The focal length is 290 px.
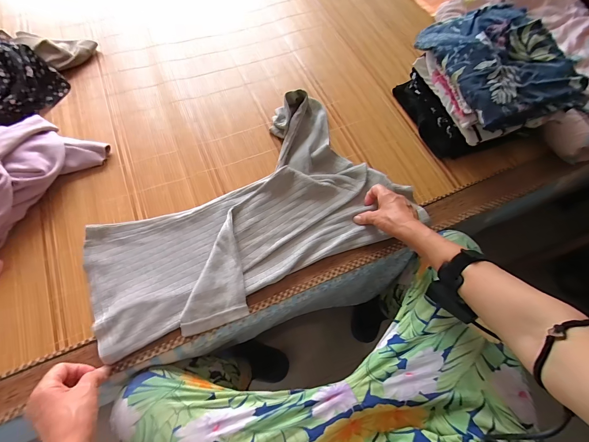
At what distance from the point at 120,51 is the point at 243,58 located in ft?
0.993

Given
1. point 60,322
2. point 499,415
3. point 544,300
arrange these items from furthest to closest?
point 60,322, point 499,415, point 544,300

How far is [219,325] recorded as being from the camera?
48.6cm

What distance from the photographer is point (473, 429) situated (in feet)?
1.269

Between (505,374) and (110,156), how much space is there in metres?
0.787

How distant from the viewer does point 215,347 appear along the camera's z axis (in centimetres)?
56.3

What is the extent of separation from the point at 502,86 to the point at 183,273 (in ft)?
2.106

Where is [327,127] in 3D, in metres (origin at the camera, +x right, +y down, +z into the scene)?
(0.073, -0.211, 0.656)

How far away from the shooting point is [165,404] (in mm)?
421

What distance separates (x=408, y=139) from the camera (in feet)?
2.135

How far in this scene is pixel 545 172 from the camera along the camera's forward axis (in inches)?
24.91

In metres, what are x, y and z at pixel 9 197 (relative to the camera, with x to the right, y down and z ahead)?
(-0.480, -0.039, 0.498)

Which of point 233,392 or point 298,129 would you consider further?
point 298,129

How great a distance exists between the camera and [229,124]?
2.181 ft

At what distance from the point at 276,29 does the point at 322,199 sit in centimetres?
55.0

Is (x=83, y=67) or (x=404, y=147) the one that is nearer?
(x=404, y=147)

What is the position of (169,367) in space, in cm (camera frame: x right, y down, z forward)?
(-20.4, 23.8, 48.1)

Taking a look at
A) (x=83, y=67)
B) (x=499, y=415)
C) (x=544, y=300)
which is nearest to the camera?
(x=544, y=300)

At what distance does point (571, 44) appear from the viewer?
2.164 ft

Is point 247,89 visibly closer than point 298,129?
No

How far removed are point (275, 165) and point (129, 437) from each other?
1.639ft

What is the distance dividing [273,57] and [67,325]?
0.717 meters

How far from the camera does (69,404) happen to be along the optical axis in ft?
1.175
